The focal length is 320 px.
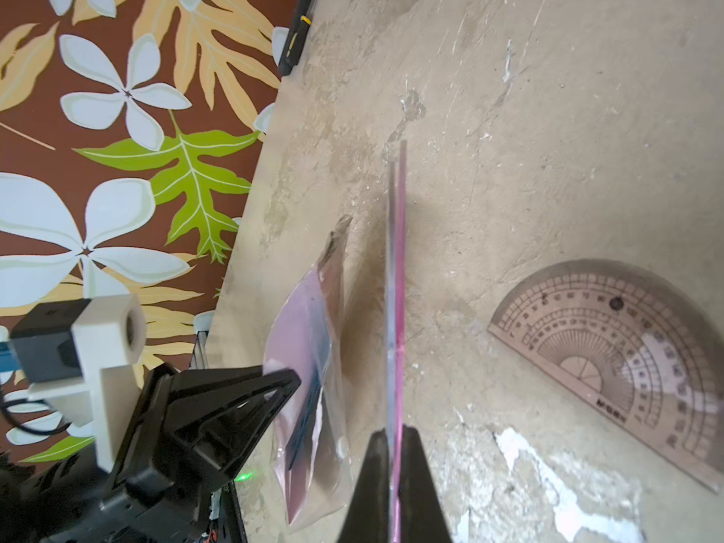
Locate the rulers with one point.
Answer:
(395, 278)

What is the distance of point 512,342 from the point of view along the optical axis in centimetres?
16.4

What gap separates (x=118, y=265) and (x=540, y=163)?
0.635 m

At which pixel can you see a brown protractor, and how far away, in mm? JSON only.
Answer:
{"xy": [627, 363], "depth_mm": 125}

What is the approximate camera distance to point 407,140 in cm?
25.5

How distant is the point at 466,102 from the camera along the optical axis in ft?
0.697

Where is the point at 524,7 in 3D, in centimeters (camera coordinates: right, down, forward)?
(9.9, -15.0, 18.7)

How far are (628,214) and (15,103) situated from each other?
650 millimetres

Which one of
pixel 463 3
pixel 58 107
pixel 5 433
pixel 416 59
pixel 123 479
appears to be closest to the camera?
pixel 123 479

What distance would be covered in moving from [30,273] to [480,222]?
64.2 centimetres

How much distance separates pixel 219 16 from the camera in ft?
1.634

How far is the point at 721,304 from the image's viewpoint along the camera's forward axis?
0.106 meters

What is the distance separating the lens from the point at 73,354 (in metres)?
0.179

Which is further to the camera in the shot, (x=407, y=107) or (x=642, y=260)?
(x=407, y=107)

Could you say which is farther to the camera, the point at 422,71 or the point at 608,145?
the point at 422,71

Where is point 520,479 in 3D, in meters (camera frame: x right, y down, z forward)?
(0.077, 0.094, 0.153)

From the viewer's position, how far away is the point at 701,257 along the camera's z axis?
4.37 inches

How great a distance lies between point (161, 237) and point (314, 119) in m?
0.355

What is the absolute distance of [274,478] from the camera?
354 mm
